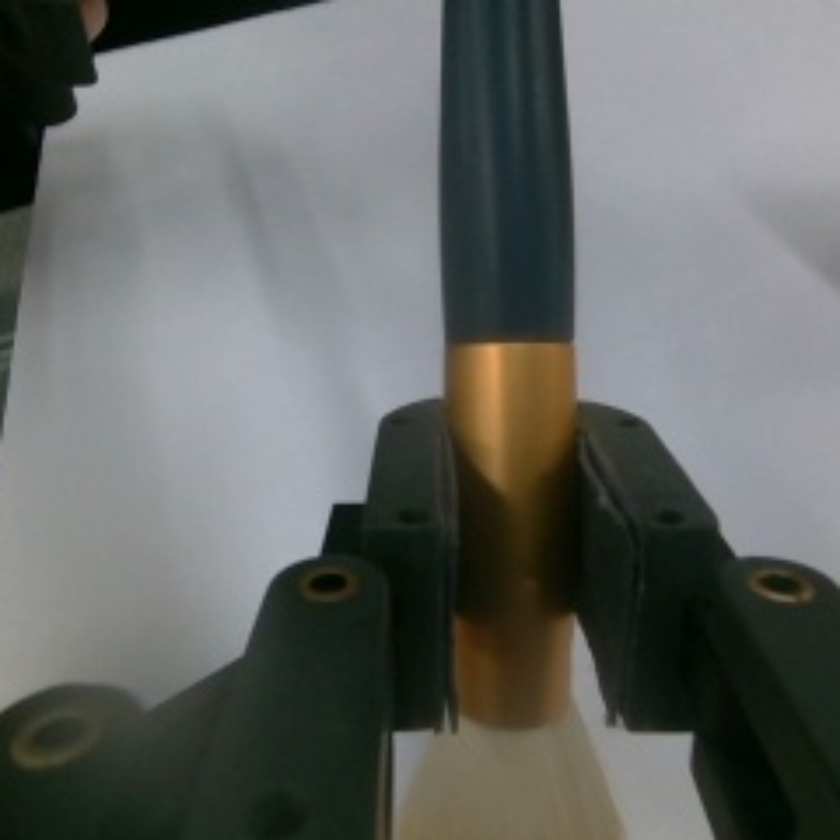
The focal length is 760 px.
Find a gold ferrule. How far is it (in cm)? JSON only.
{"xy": [509, 379], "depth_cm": 8.3}
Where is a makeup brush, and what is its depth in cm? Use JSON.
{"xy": [509, 778], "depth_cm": 15.4}
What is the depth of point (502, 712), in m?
0.093
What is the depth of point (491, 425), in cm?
8.4
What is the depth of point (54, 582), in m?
0.215
